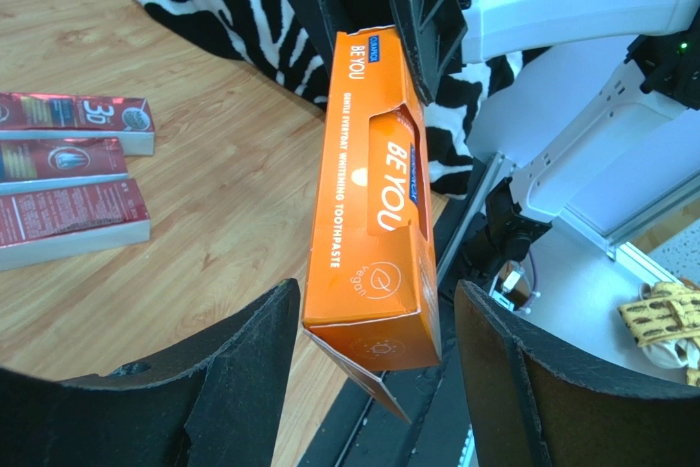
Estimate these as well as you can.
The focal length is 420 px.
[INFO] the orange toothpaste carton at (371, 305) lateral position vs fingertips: 0.1 centimeters left
